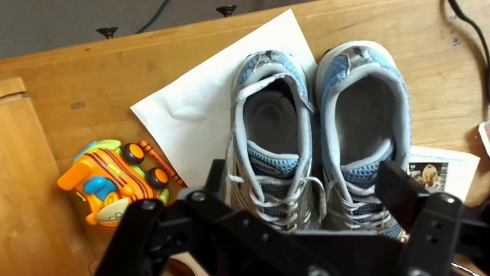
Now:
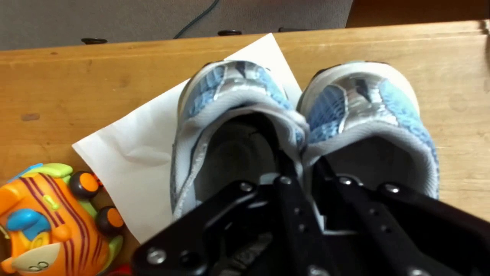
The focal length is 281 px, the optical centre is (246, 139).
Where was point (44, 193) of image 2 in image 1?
[107, 163]
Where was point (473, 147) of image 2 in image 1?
[434, 84]
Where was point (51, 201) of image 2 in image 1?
[113, 168]
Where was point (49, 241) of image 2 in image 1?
[119, 198]
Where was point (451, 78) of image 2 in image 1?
[414, 31]
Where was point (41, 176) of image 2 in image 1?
[101, 150]
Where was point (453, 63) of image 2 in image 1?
[415, 18]
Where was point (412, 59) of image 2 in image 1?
[382, 20]
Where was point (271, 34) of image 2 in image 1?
[263, 11]
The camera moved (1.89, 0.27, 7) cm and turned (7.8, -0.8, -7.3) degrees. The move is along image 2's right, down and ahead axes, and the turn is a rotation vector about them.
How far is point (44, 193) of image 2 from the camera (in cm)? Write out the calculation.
Same point in image 1: (107, 163)
Lens distortion: small
Without the rotation = (107, 163) rotated by (-7.8, 0.8, 7.3) degrees = (105, 184)
Disparity in x = 105 - 44 = 61 px
Pixels from centre = 105 - 246 = -141 px
Depth = (focal length · move right - pixels from centre · move ahead) / disparity = (281 · 1.89 - (-141) · 7) / 61 = (531.09 - (-987)) / 61 = 1518.09 / 61 = 24.9 cm
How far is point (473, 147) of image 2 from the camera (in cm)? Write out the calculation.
Same point in image 1: (434, 84)
Lens distortion: small
Without the rotation = (434, 84) rotated by (-7.8, 0.8, 7.3) degrees = (441, 147)
Disparity in x = 441 - 473 = -32 px
Pixels from centre = 441 - 246 = 195 px
Depth = (focal length · move right - pixels from centre · move ahead) / disparity = (281 · 1.89 - 195 · 7) / (-32) = (531.09 - 1365) / (-32) = -833.91 / (-32) = 26.1 cm
